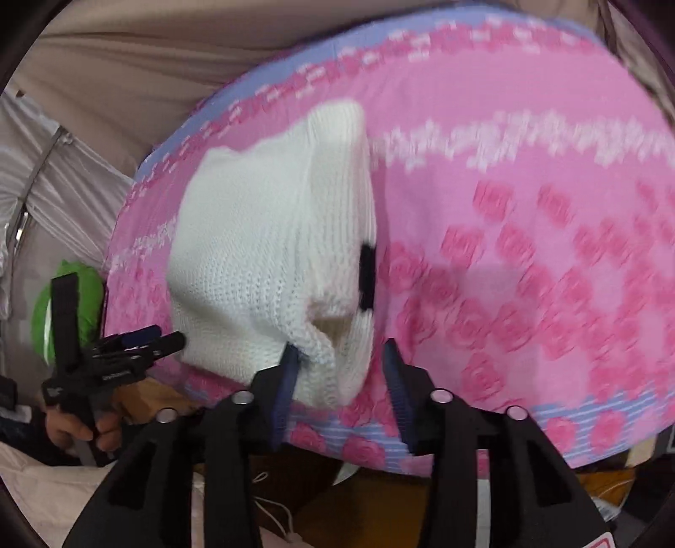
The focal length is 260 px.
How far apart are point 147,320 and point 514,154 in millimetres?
523

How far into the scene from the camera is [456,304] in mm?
154

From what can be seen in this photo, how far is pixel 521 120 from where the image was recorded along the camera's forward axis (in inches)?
6.40

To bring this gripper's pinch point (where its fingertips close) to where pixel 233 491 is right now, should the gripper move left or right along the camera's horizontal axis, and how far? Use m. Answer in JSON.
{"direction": "left", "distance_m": 0.025}

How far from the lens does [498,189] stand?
160mm

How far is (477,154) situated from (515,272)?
0.351 ft

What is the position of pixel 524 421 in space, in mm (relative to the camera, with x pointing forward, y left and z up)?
(60, -60, -43)

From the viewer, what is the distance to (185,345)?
0.21 meters

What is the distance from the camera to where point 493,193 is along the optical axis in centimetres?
16.1

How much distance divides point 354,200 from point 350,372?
10.5 centimetres

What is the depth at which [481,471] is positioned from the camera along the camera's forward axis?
0.389 feet

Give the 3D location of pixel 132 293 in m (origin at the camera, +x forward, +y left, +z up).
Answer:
(0.403, 0.410, -0.009)

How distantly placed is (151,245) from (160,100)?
56.9 cm

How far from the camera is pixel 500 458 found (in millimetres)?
57

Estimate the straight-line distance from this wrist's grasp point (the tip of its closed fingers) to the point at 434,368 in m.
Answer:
0.07

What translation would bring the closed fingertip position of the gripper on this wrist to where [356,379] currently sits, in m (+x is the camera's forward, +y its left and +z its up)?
(0.023, -0.010, -0.019)

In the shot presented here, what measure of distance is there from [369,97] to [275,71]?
1.154 ft

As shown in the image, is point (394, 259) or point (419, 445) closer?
point (419, 445)

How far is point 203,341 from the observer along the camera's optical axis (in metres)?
0.20

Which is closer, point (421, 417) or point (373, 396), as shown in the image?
point (421, 417)

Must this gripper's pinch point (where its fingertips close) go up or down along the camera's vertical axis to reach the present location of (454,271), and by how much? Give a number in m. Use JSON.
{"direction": "up", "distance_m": 0.048}

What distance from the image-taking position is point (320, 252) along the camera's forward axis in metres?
0.14

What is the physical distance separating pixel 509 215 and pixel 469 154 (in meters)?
0.07

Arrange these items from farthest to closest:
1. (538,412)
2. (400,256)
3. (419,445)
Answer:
(400,256) → (538,412) → (419,445)

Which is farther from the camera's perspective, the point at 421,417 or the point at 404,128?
the point at 404,128

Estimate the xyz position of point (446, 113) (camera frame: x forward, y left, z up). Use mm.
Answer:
(200, -108, 173)

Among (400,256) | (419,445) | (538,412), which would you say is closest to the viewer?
(419,445)
